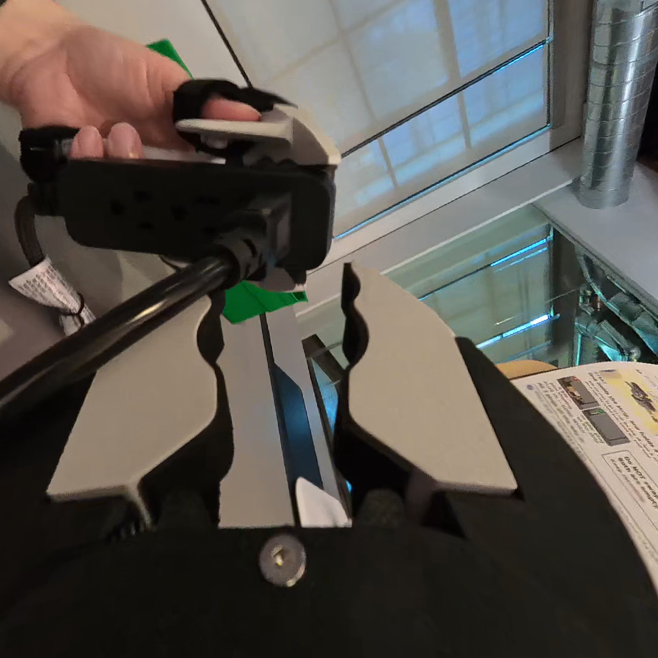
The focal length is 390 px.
[request] What's the additional depth of the point at column 585, row 86 compared with the point at column 109, row 436?
A. 5.07 m
B. 3.07 m
[reply] B.
[request] Say the depth of the point at column 205, row 12.
A. 3.47 m
B. 2.05 m
C. 1.21 m
[reply] B.
[request] Say whether the point at column 409, row 153 is located less than 1 m from the camera that shot this.
A. Yes
B. No
[reply] B.
[request] Camera-to-point at column 215, row 470 range?
A. 0.08 m
B. 0.16 m
[reply] A.
[request] Estimate the camera's range to the point at column 577, row 109.
A. 5.77 m
B. 10.17 m
C. 3.27 m
[reply] C.
[request] Report the point-to-point distance between the point at column 577, row 109 and the point at column 205, row 12.
A. 1.10 m
B. 3.00 m
C. 1.81 m
[reply] B.
[request] what depth is the point at column 652, row 188 at
A. 3.16 m
B. 1.37 m
C. 2.08 m
D. 0.90 m
[reply] A.
[request] how far away is the point at column 215, row 470 from the point at column 409, row 153
A. 2.55 m
B. 3.58 m
[reply] B.
